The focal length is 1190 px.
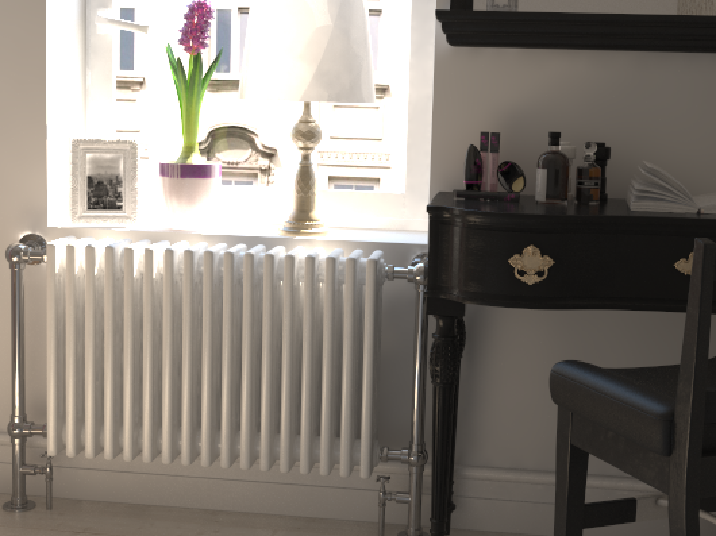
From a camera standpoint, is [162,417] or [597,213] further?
[162,417]

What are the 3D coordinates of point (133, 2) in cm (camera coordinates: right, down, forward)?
(-59, -70, 311)

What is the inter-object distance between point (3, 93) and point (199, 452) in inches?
39.6

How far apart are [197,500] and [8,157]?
976mm

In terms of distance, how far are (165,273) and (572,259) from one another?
0.96 m

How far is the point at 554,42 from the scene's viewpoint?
270 cm

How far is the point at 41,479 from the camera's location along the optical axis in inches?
120

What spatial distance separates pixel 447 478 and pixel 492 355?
381 millimetres

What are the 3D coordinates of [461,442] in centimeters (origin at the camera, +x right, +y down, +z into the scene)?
(25, 42, 290)

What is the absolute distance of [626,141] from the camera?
2.74m

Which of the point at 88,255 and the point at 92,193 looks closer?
the point at 88,255

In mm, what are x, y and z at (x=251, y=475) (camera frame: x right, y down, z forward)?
(-264, 517, 2981)

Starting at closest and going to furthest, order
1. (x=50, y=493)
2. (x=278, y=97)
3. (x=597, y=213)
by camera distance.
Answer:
(x=597, y=213), (x=278, y=97), (x=50, y=493)

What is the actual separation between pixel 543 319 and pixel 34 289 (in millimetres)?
1266

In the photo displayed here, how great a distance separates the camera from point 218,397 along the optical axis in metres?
2.89

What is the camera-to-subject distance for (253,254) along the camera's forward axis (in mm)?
2743

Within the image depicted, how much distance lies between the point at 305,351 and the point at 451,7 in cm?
86

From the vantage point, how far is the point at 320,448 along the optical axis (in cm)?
279

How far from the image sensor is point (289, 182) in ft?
10.3

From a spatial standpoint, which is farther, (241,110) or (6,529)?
(241,110)

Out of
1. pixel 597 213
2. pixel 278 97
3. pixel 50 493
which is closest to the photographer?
pixel 597 213

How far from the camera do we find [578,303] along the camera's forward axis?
2409 mm

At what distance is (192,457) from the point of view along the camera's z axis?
285 centimetres
